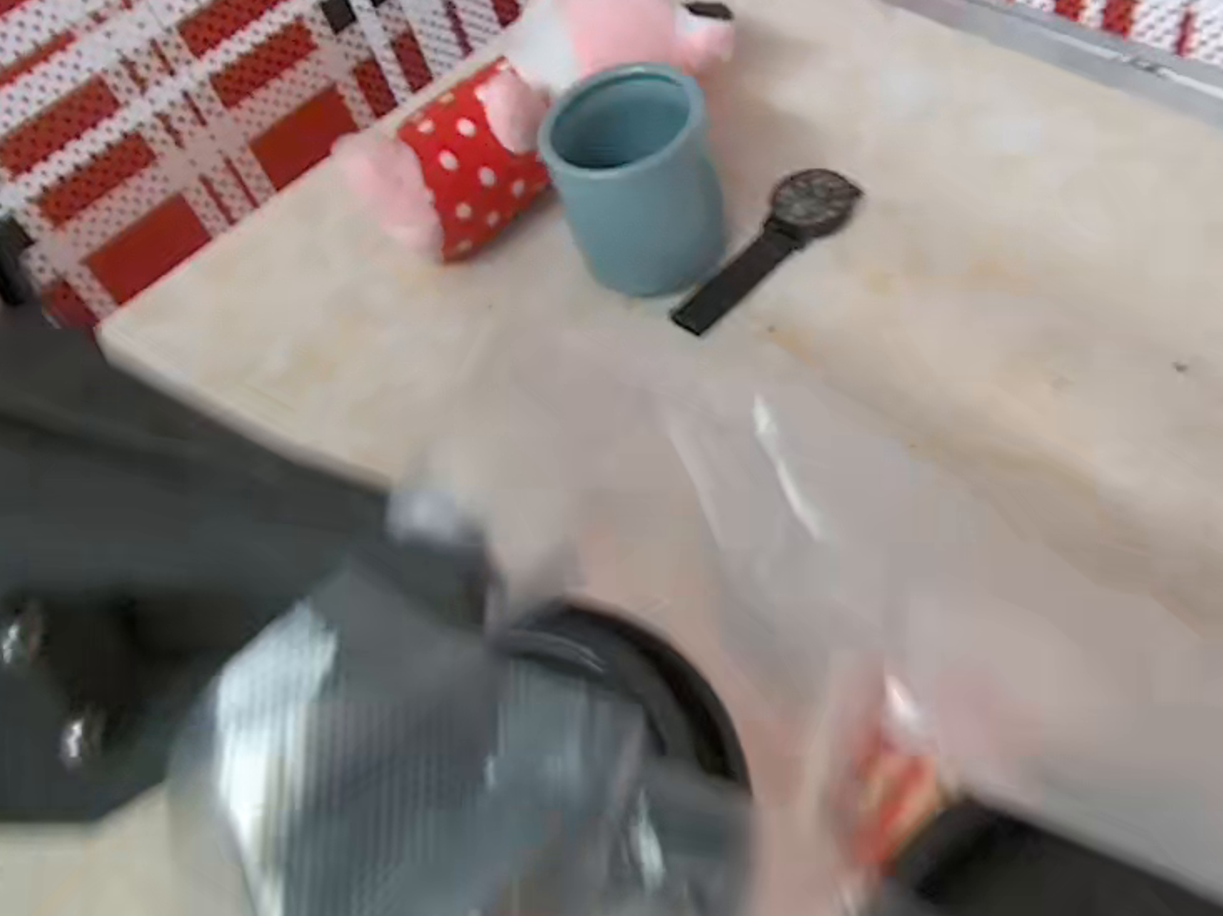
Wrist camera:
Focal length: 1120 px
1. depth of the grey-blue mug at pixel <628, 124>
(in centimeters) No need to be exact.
53 cm
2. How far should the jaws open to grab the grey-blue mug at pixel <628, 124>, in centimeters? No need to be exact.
7 cm
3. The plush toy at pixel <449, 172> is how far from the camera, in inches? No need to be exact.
21 in
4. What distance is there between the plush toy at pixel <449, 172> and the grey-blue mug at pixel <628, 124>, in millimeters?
88 mm
